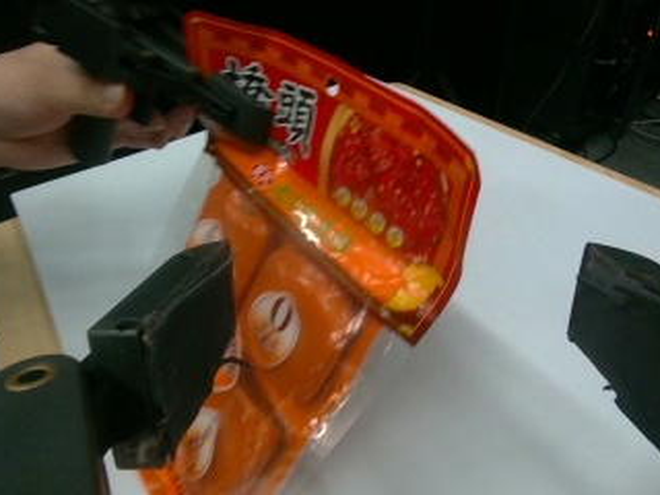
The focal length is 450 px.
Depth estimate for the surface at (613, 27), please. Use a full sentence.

Relative to the camera, the surface at (613, 27) sits at a depth of 152.8 cm.

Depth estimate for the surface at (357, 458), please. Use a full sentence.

Relative to the camera, the surface at (357, 458) sits at a depth of 25.7 cm.

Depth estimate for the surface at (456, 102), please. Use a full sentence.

Relative to the camera, the surface at (456, 102) sits at a depth of 161.7 cm.

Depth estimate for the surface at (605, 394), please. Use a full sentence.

Relative to the camera, the surface at (605, 394) sits at a depth of 26.8 cm.

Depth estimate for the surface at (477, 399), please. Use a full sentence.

Relative to the camera, the surface at (477, 399) sits at a depth of 27.6 cm.

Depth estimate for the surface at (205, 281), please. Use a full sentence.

Relative to the camera, the surface at (205, 281) sits at a depth of 8.3 cm.

